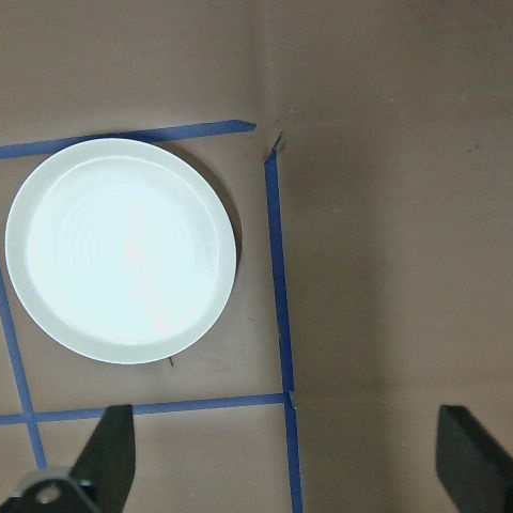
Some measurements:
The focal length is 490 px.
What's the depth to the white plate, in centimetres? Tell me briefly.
Looks like 40.1 cm.

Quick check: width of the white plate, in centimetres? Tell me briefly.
roughly 18.2 cm

